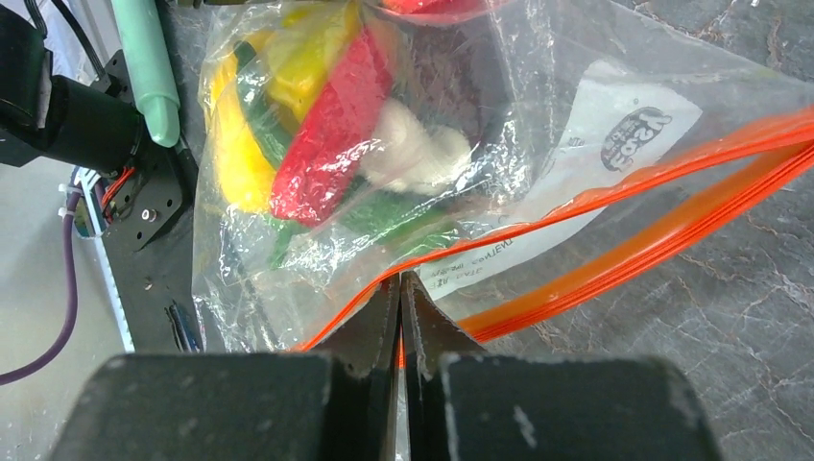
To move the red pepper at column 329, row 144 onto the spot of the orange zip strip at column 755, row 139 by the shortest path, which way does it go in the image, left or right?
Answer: right
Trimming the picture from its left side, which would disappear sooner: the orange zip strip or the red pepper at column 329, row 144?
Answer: the red pepper
